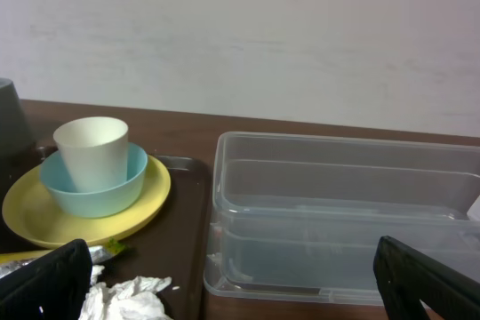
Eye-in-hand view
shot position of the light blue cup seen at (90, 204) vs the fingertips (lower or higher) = Higher.
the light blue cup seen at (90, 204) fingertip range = 25.4 centimeters.
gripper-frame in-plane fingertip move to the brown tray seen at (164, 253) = Left 6.3 centimeters / down 13.7 centimeters.
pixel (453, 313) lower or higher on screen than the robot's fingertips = Lower.
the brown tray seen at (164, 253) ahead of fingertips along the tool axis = 15.2 centimeters.
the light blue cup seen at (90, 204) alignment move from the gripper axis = Left 14.6 centimeters / down 9.9 centimeters.
